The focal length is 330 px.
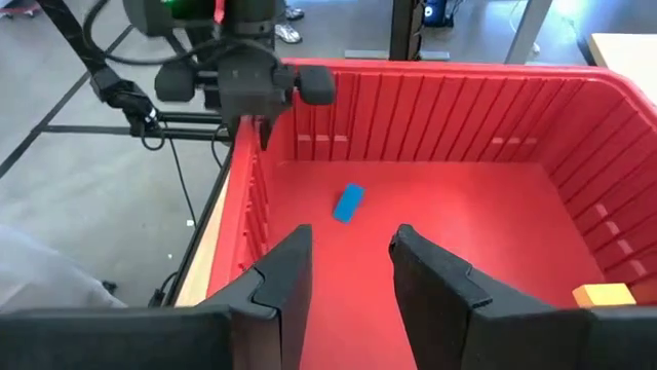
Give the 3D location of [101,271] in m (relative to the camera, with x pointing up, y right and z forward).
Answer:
(-0.390, -1.006, 1.474)

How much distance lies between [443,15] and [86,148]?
8.609ft

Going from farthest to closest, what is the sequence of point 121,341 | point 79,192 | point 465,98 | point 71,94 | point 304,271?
point 71,94 → point 79,192 → point 465,98 → point 304,271 → point 121,341

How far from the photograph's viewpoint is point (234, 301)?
61mm

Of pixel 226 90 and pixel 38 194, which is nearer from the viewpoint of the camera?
pixel 226 90

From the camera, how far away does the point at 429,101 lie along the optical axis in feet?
1.639

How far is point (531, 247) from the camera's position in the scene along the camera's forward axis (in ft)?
1.785

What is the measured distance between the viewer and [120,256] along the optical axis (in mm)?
1519

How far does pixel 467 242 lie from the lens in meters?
0.553

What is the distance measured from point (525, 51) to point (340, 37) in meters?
1.317

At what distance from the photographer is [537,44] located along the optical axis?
229.4cm

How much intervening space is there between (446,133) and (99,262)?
5.321 ft

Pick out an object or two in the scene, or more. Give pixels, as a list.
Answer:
- blue block (349, 201)

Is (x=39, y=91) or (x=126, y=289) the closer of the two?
(x=126, y=289)

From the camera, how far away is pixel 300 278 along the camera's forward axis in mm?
73

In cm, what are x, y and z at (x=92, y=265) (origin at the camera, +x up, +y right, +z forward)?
(-36.9, -105.9, 149.7)

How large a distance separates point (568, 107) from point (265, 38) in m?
0.458

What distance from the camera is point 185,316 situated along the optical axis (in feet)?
0.118
